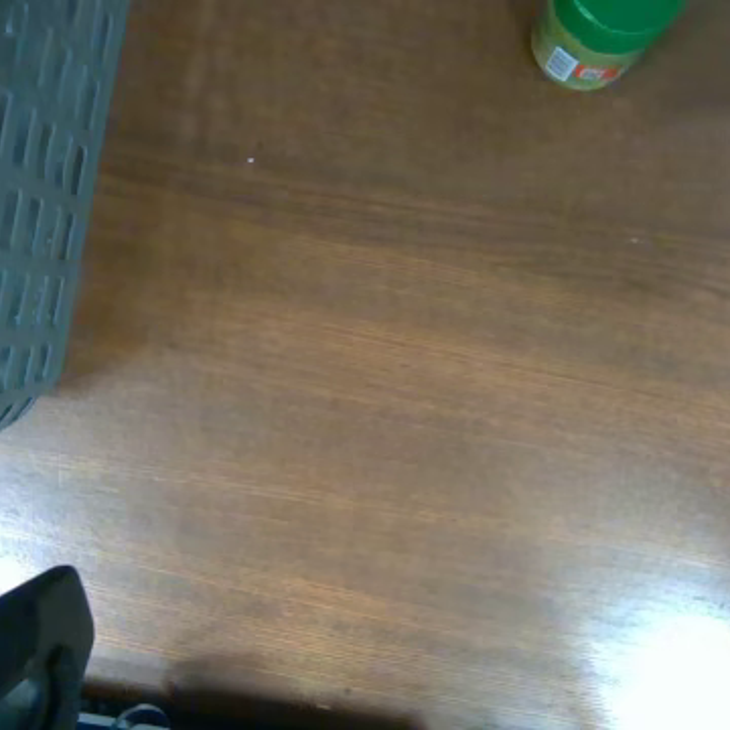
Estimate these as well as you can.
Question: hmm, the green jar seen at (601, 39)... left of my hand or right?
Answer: right

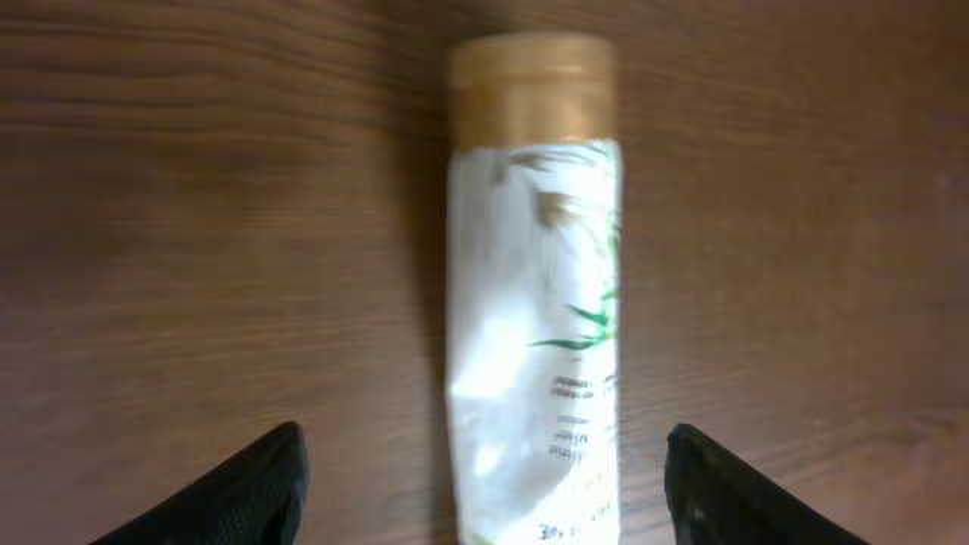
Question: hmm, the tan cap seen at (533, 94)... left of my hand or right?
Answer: right

